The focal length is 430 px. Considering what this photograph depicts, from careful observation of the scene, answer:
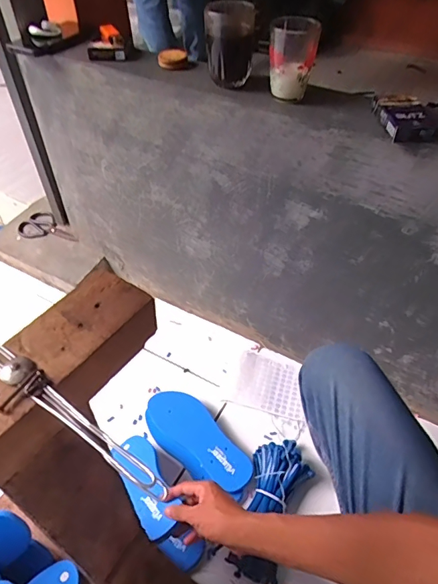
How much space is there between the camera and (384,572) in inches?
16.20

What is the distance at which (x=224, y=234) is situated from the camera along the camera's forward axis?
0.81 meters

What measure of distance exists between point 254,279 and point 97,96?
1.417 feet

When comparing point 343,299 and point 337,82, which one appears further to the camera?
point 337,82

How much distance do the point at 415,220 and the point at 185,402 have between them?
0.52 meters

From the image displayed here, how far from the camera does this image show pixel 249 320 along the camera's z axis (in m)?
0.93

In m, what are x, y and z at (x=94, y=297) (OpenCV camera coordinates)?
(-0.090, 0.004, 0.312)

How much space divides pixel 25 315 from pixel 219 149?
2.082 ft

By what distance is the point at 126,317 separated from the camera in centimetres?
29.6

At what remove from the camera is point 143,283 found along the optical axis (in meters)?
1.07

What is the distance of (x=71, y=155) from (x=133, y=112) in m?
0.23

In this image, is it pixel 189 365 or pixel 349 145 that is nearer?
pixel 349 145

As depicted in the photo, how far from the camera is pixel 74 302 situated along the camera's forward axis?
0.31 meters

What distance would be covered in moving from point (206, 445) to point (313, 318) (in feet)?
1.00

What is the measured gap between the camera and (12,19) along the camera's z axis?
0.76 metres

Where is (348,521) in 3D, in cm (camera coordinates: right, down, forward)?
(13.6, 24.1, 45.4)

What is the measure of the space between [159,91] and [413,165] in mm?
397

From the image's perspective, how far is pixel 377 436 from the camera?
1.683ft

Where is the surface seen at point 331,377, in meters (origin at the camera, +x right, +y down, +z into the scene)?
(0.144, 0.110, 0.555)

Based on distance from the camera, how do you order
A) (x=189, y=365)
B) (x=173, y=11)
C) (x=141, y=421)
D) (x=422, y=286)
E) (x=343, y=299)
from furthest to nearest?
(x=173, y=11)
(x=189, y=365)
(x=141, y=421)
(x=343, y=299)
(x=422, y=286)

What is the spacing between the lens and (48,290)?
1082mm

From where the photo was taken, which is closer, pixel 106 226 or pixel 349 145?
pixel 349 145

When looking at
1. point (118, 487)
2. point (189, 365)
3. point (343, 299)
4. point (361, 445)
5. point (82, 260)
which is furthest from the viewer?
point (82, 260)
